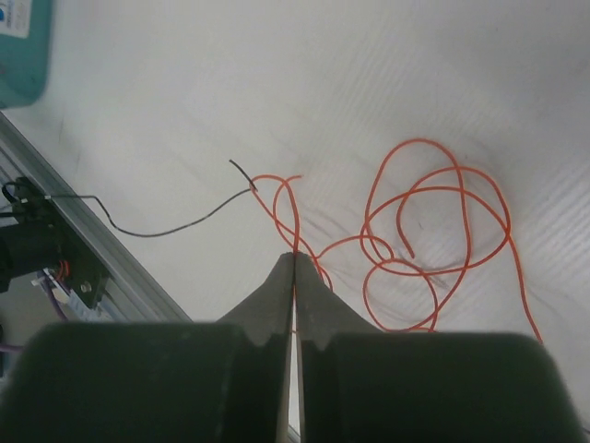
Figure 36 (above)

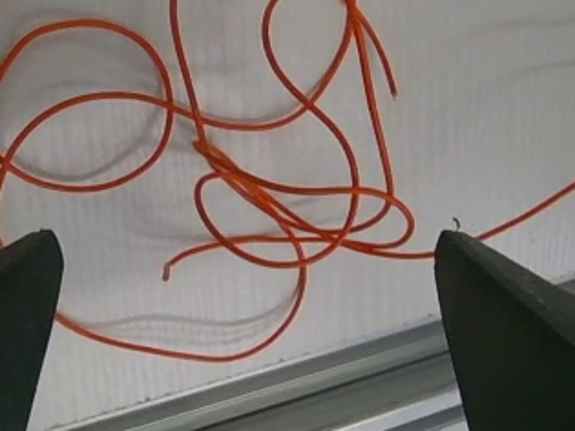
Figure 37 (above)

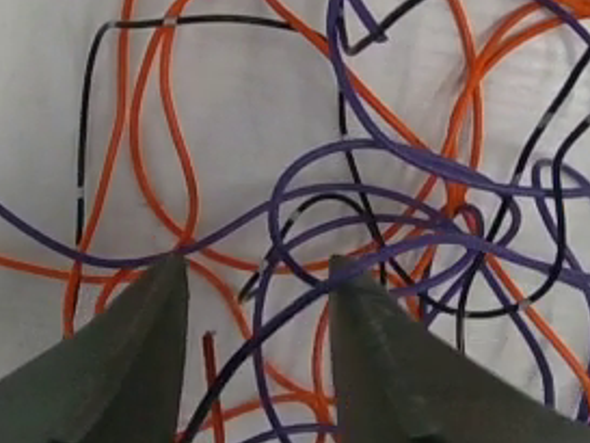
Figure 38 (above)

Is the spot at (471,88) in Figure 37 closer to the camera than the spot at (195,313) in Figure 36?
Yes.
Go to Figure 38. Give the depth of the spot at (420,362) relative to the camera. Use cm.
10 centimetres.
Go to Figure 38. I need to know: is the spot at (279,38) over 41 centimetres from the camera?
No.
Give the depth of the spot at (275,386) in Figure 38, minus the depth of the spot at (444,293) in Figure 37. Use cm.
5 centimetres.
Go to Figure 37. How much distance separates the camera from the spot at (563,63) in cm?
25 centimetres.
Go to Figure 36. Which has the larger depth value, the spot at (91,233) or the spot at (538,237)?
The spot at (91,233).
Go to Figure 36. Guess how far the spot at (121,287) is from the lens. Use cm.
42 centimetres.
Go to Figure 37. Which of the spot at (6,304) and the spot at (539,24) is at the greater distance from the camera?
The spot at (539,24).
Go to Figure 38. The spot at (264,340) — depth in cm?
20 centimetres.
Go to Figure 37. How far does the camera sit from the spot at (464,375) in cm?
14 centimetres.
